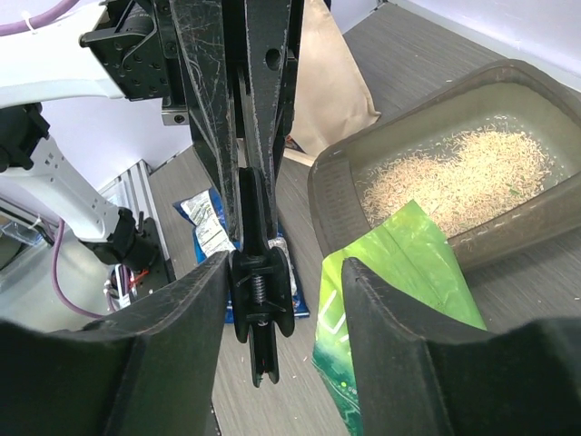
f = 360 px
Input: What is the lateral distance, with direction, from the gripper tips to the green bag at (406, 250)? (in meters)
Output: Right 0.103 meters
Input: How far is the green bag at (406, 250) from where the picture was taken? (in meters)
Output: About 0.312 meters
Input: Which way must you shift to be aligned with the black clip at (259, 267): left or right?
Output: Left
